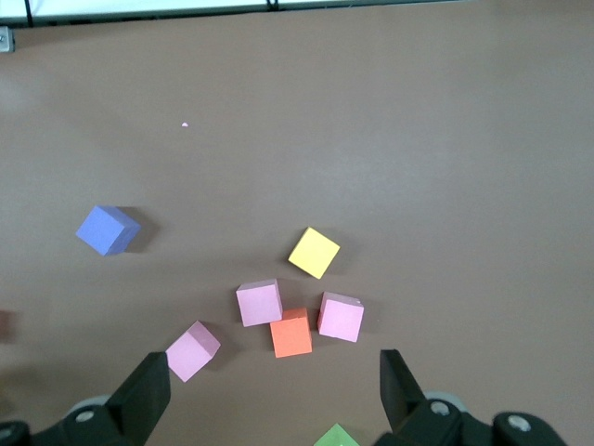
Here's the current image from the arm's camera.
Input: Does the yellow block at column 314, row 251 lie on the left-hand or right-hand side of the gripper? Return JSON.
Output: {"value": "right"}
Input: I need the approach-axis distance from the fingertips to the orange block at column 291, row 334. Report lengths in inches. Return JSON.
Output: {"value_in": 16}
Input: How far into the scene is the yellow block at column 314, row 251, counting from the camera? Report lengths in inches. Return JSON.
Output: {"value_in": 23}
